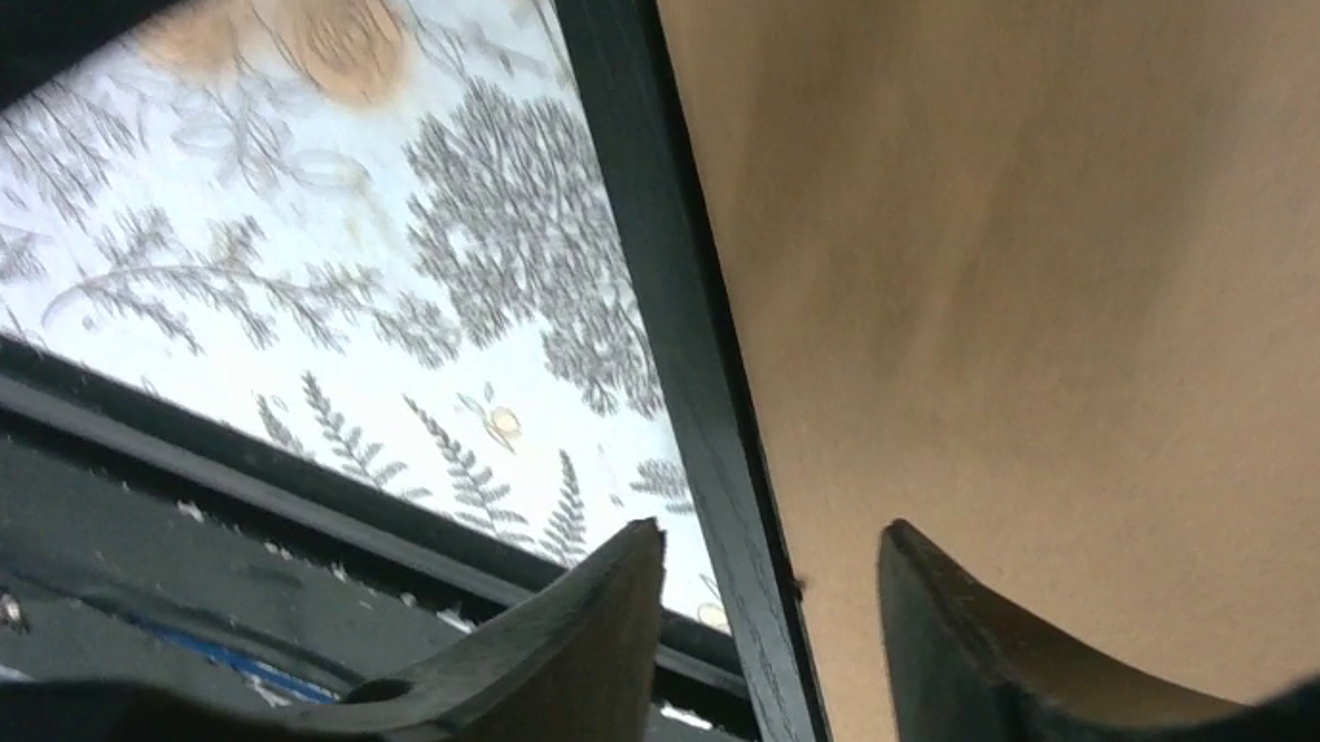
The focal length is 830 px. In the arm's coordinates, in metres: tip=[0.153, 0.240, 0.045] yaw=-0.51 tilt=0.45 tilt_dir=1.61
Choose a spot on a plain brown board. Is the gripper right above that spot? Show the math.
Plain brown board: at (1144, 215)
Going straight down, the gripper lands at: (806, 453)
Offset right in the picture ≈ 0.058 m
Offset up in the picture ≈ 0.054 m
Picture right, in the arm's axes = (cos(yaw), sin(yaw)) = (cos(-0.51), sin(-0.51)) = (0.873, -0.488)
Picture up, in the arm's axes = (-sin(yaw), cos(yaw)) = (0.488, 0.873)
Move = offset right × picture right + offset up × picture up = 0.058 × (0.873, -0.488) + 0.054 × (0.488, 0.873) = (0.077, 0.019) m
New position = tip + move = (0.153, 0.240) + (0.077, 0.019) = (0.230, 0.259) m
Distance to move = √(0.077² + 0.019²) = 0.079 m
Lined up (within 0.02 m)? 0.079 ≥ 0.02, so no
